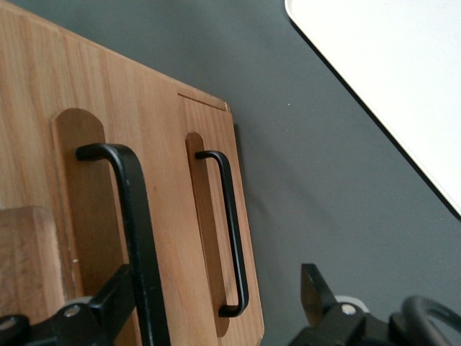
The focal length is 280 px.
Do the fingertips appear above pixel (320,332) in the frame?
yes
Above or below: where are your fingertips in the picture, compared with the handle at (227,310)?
above
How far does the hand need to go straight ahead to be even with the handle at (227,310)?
around 4.2 inches
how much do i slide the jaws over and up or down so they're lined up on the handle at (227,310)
0.1 inches to the right, then 3.8 inches down
